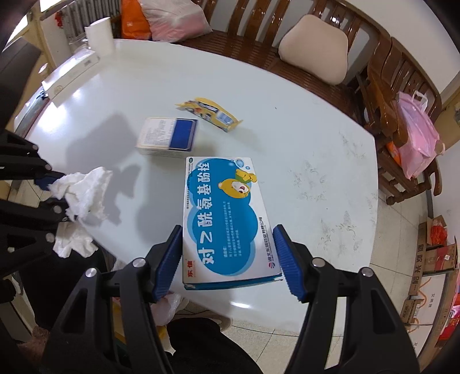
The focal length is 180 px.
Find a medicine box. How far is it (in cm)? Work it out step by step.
Location: (223, 219)
Endpoints: (182, 223), (269, 224)
Size in pixels = √((269 − 182)² + (224 − 223)²) = 87 px
Real size ≈ 5.9 cm
Depth = focal length × real size / size in pixels = 180 × 5.9 / 87 = 12.2 cm
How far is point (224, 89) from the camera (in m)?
0.317
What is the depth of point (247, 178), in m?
0.145
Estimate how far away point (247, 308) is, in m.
0.189
